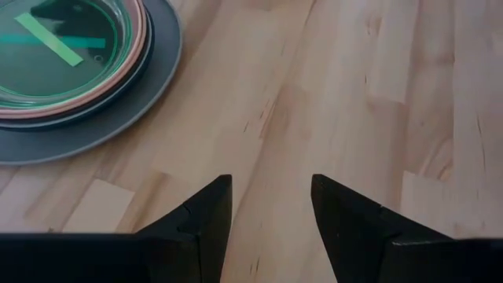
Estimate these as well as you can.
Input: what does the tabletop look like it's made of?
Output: wood
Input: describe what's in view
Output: An open black two-finger gripper is over a light wooden surface, with a dark grey plate at the top left holding round stacked dishware that has green and teal strips in it.
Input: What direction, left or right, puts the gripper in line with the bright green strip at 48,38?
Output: Left
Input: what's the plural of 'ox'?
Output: oxen
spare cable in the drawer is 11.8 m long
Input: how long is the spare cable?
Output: 11.8 m
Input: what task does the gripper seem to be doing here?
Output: unclear, gripper open over the table
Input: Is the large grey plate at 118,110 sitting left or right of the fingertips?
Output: Left
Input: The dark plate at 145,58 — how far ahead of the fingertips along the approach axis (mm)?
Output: 183 millimetres
